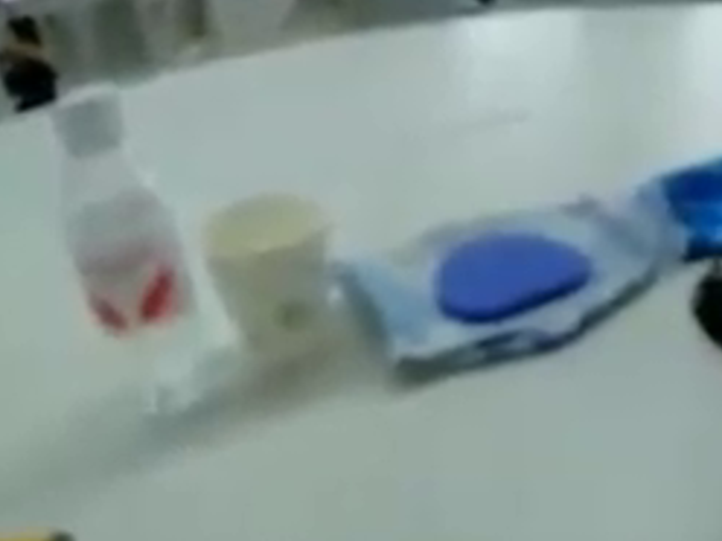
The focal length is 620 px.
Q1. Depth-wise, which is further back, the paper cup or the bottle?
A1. paper cup

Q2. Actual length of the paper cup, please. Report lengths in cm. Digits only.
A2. 9

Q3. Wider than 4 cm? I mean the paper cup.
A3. yes

